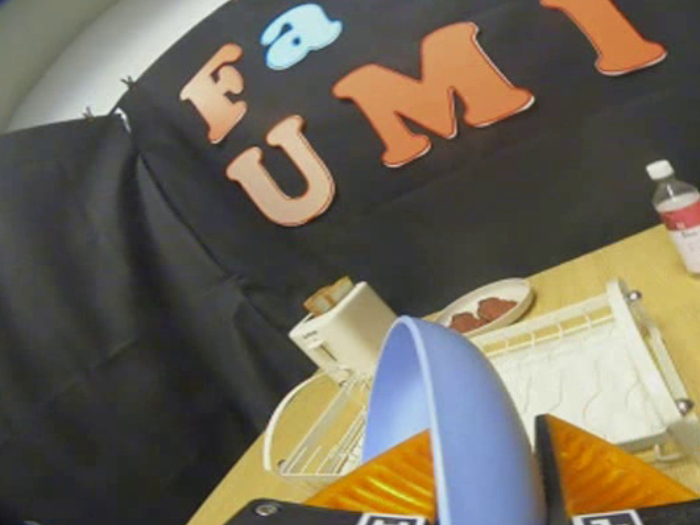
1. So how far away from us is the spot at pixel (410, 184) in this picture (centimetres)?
Close to 90.4 cm.
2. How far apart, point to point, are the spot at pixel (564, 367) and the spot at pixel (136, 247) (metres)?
Roughly 1.103 m in a straight line.
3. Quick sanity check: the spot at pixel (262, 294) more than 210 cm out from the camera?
No
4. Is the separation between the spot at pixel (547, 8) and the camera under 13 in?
No
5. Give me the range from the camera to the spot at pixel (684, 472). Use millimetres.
Roughly 204 mm.
